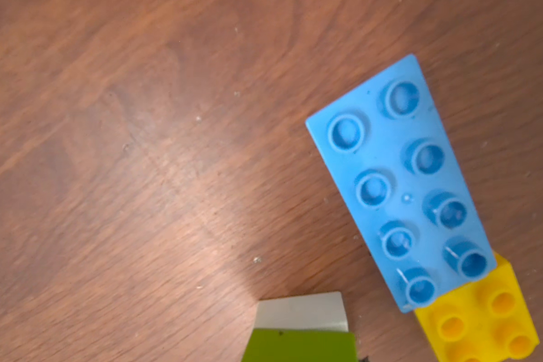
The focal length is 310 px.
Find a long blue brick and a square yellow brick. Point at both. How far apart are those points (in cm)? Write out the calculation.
Long blue brick: pixel (379, 136), depth ≈ 8.0 cm
Square yellow brick: pixel (477, 324), depth ≈ 9.5 cm
Difference in the image plane ≈ 6.1 cm
Depth difference = 9.5 - 8.0 = 1.5 cm
Distance = √(difference in the image plane² + depth difference²) = √(6.1² + 1.5²) = 6.3 cm
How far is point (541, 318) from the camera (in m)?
0.118
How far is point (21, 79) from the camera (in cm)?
9.2
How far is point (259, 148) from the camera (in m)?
0.098
